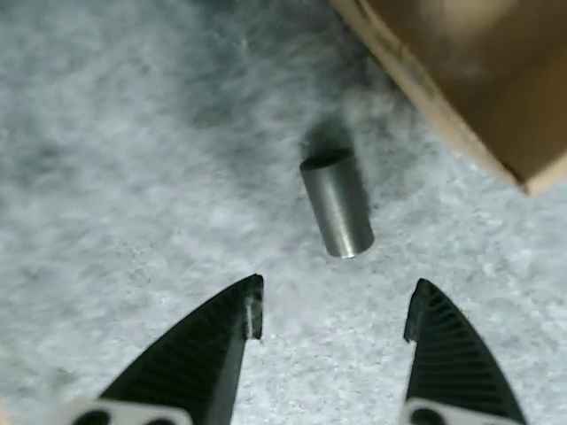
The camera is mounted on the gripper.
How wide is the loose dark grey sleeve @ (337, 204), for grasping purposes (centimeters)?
It measures about 1.9 centimeters.
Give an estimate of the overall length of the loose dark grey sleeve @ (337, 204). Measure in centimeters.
My estimate is 3.8 centimeters.
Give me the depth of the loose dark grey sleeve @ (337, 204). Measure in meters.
It's 0.133 meters away.
